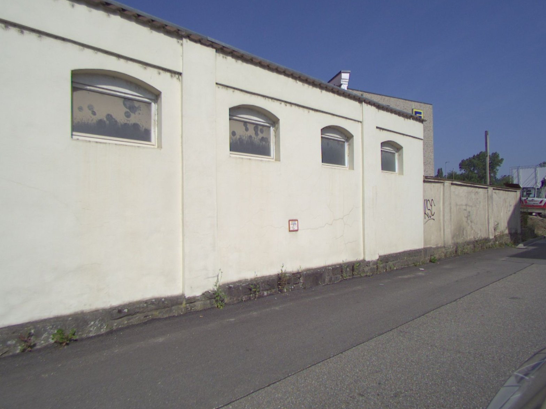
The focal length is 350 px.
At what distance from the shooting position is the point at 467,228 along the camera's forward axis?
12.7 metres

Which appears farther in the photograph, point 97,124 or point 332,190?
point 332,190

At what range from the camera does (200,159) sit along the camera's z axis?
510 centimetres

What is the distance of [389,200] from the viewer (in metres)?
9.04

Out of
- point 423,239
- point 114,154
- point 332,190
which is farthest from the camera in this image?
point 423,239

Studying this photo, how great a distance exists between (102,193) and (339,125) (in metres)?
5.31

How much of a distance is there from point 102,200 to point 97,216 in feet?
0.68

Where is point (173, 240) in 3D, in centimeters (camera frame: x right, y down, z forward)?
(-141, 49, 481)

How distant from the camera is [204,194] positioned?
5103mm

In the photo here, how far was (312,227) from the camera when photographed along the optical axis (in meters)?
6.94

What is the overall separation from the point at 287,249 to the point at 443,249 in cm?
682

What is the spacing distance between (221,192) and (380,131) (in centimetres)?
505

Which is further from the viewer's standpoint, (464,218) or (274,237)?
(464,218)

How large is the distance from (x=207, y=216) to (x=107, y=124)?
185 cm

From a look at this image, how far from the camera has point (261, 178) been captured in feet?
19.7

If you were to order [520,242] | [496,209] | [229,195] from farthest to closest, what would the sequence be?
[520,242], [496,209], [229,195]

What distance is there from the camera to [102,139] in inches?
169

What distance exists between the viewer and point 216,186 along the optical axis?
5.28m

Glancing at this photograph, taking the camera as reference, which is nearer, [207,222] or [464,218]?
[207,222]

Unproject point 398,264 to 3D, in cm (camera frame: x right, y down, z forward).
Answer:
(317, 147, 910)

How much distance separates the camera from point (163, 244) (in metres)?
4.69

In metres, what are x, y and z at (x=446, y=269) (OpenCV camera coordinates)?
(4.38, 1.58, 9.19)

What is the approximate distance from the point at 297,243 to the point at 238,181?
1.74 metres
